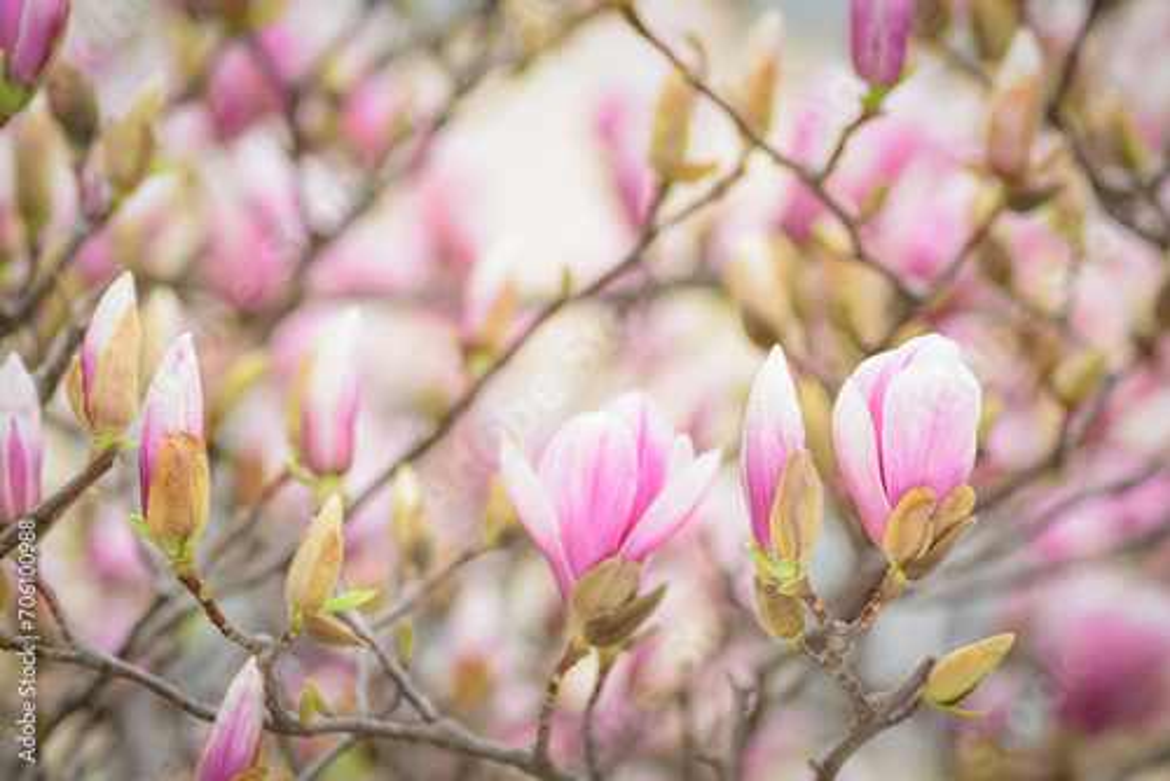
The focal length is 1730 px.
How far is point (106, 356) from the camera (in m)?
0.542
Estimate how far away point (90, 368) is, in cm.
54.7
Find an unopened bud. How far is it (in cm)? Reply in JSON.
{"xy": [108, 365], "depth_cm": 54.2}
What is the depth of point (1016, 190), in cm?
69.8
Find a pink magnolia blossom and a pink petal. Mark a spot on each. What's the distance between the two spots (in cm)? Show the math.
Pink magnolia blossom: at (607, 487), depth ≈ 54.5 cm
Pink petal: at (768, 440), depth ≈ 53.4 cm
Gap across the image ≈ 5.2 cm
Depth gap = 54.5 - 53.4 = 1.1 cm
Total distance = sqrt(gap across the image^2 + depth gap^2) = sqrt(5.2^2 + 1.1^2) = 5.3 cm
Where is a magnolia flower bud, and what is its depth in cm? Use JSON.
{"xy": [174, 452], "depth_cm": 52.6}
